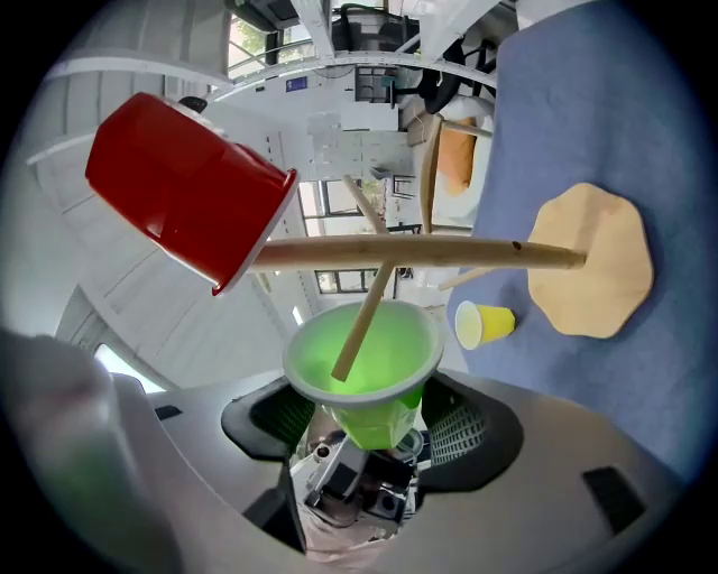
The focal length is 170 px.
Work out how far the tree at (449, 252) is from the point at (260, 359). [feet] Just the number.
11.6

Can you tell if the tree at (449, 252) is closer to the camera than the point at (435, 355)?
nope

Hey, which is nearer the camera, the point at (482, 364) or the point at (469, 145)?
point at (482, 364)

How far would I have to move to get from the point at (435, 355) to the point at (469, 145) in a straight line (feet)? Just the number.
3.7

